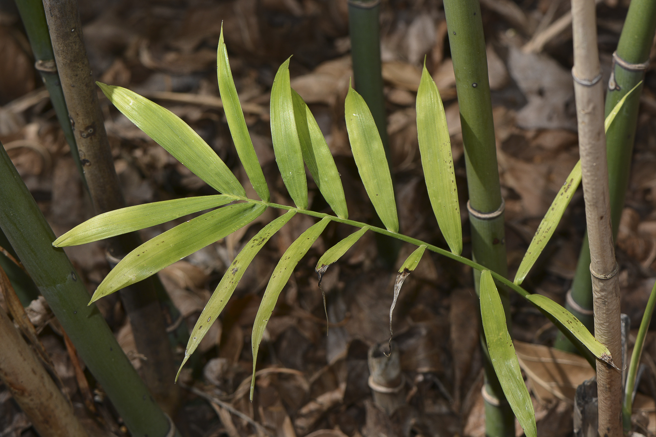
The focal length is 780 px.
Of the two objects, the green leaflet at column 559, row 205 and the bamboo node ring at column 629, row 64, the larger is the green leaflet.
